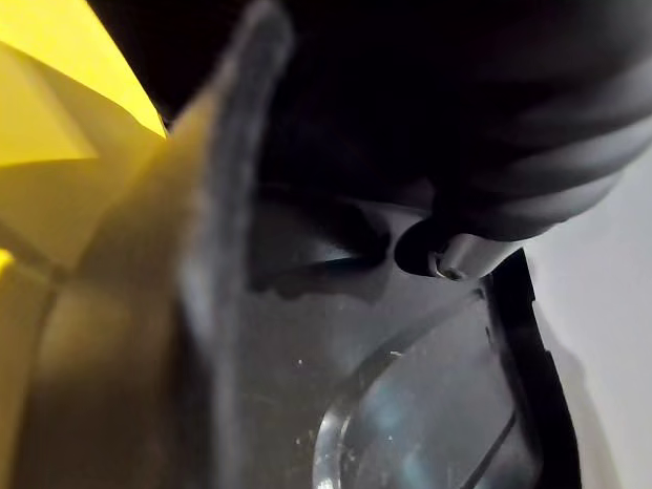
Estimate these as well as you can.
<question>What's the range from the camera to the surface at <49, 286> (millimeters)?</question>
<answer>~66 mm</answer>
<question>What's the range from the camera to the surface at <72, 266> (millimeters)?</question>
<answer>~63 mm</answer>
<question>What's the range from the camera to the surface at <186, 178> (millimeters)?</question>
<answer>~68 mm</answer>
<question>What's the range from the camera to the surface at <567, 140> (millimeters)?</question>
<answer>~57 mm</answer>
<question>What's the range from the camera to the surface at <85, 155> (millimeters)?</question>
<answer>~64 mm</answer>
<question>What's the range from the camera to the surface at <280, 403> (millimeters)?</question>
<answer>~114 mm</answer>
